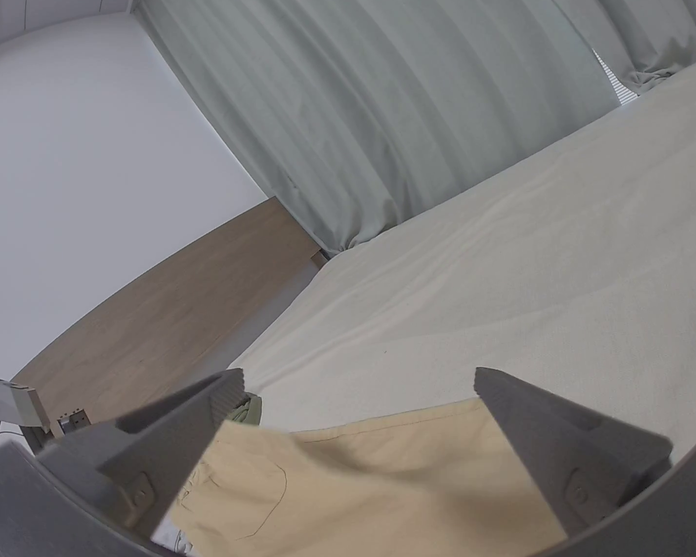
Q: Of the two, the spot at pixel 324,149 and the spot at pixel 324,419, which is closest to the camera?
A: It looks like the spot at pixel 324,419 is nearer.
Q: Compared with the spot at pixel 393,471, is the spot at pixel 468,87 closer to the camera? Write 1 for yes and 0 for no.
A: 0
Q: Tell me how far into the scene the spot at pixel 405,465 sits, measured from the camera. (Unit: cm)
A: Looks like 20 cm.
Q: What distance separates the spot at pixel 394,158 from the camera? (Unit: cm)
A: It's about 96 cm away.
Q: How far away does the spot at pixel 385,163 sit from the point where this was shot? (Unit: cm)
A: 97 cm, roughly.
